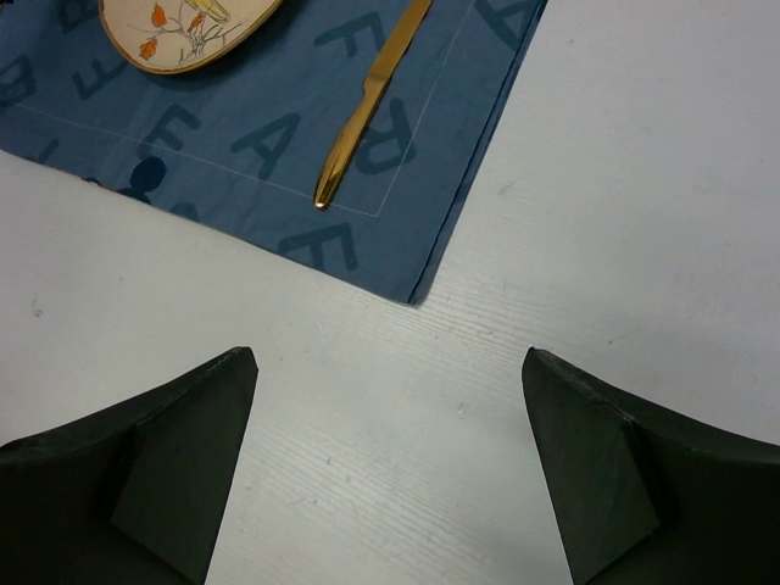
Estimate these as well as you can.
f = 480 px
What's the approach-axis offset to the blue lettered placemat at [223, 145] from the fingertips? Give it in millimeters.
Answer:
259 millimeters
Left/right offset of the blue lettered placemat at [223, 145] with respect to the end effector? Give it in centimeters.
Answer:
Left 13.3 centimeters
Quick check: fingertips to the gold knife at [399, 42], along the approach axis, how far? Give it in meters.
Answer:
0.302 meters
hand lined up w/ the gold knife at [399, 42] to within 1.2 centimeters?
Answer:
Nope
